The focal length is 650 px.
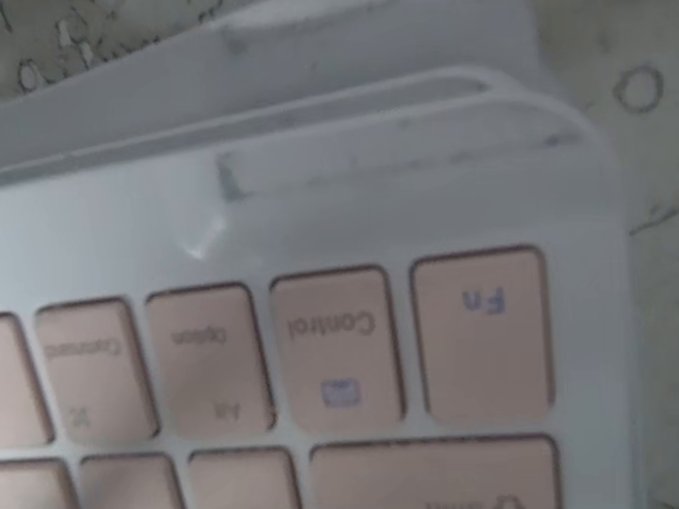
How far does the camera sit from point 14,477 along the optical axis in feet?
0.29

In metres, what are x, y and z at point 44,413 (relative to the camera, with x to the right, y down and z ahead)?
(-0.040, 0.020, 0.084)

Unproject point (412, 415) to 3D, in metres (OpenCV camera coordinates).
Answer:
(0.008, 0.018, 0.075)

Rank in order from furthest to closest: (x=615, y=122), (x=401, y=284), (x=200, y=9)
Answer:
(x=200, y=9)
(x=615, y=122)
(x=401, y=284)

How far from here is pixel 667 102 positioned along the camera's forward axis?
92mm

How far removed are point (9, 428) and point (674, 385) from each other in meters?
0.10

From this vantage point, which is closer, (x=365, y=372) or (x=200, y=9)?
(x=365, y=372)

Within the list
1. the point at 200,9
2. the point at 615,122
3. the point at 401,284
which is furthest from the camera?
the point at 200,9

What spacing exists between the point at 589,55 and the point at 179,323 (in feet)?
0.21

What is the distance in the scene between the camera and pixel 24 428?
85 millimetres

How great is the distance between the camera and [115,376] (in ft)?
0.27

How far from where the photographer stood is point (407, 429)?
0.249 ft

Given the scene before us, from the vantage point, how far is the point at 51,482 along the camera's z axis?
0.285 feet

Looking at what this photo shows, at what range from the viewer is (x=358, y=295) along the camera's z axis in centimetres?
7.3

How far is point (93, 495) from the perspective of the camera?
0.09 metres

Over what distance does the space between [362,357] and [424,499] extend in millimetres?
19

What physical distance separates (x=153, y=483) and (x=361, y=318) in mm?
37

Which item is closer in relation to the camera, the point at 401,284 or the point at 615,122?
the point at 401,284

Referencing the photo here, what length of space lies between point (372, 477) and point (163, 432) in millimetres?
28

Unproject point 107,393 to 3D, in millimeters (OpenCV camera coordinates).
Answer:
(-31, 17, 82)

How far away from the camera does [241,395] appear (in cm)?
7.8
